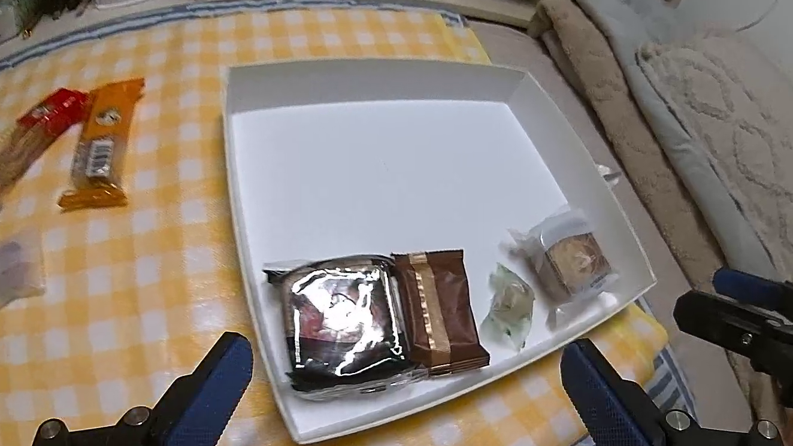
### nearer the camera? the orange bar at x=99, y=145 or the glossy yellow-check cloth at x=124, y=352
the glossy yellow-check cloth

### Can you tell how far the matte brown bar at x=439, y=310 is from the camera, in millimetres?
242 mm

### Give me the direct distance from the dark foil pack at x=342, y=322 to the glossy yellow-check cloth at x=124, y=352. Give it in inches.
5.4 in

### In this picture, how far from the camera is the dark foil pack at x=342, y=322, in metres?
0.202 m

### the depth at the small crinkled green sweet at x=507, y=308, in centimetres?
25.1 cm

